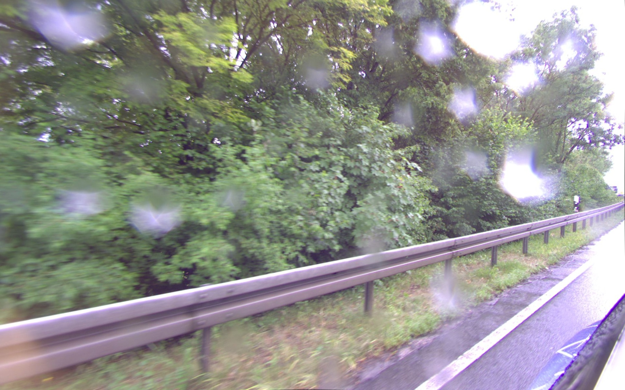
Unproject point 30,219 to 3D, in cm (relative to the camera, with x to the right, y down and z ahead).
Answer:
(-228, 22, 265)

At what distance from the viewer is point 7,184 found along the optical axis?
3244 millimetres

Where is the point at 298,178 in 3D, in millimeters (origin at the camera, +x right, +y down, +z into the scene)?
(-160, -193, 5016)

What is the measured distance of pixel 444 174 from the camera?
9.62 metres

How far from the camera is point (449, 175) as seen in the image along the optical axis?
9419mm

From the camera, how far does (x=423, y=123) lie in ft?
30.5

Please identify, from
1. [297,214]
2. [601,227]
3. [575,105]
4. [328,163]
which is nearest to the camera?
[297,214]

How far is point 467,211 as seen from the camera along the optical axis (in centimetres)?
949

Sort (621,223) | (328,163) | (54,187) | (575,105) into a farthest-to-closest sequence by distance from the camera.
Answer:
1. (575,105)
2. (621,223)
3. (328,163)
4. (54,187)

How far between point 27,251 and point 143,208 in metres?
1.02

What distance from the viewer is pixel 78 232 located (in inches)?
110

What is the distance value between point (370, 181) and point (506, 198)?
5.70 metres

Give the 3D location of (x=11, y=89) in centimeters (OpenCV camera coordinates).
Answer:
(-530, -175, 578)

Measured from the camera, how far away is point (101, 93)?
185 inches

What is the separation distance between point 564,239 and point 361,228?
7913mm

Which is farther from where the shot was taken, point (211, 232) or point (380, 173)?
point (380, 173)

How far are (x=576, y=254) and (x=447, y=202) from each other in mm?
3077

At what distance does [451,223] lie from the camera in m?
9.04

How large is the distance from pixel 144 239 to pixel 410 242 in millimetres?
5165

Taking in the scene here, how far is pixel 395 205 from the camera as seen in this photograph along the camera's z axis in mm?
5725

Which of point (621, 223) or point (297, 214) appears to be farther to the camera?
point (621, 223)

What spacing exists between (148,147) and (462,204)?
7.98 meters

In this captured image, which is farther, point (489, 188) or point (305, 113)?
point (489, 188)
